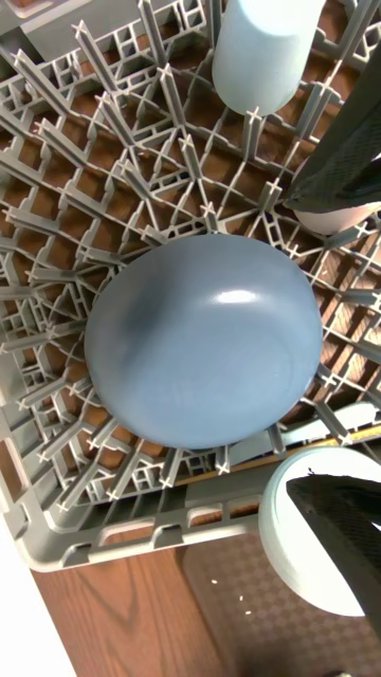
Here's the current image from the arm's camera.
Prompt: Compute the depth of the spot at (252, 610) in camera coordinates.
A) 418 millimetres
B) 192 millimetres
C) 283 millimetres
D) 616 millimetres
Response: A

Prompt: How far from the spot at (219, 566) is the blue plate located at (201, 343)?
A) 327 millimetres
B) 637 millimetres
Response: A

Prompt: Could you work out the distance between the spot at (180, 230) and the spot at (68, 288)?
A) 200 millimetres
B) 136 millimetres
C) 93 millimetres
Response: B

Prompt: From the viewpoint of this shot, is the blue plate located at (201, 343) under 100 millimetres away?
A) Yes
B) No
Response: B

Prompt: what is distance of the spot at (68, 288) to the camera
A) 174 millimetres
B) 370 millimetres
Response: B

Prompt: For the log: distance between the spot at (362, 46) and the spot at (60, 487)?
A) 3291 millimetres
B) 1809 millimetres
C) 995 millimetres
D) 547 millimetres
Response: D

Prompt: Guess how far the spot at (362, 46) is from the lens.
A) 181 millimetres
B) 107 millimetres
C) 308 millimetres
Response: C

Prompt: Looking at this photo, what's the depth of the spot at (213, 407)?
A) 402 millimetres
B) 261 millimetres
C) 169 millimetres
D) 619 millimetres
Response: B

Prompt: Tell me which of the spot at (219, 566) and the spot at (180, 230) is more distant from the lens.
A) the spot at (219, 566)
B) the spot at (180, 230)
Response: A

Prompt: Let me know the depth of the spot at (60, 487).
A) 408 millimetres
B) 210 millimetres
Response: A

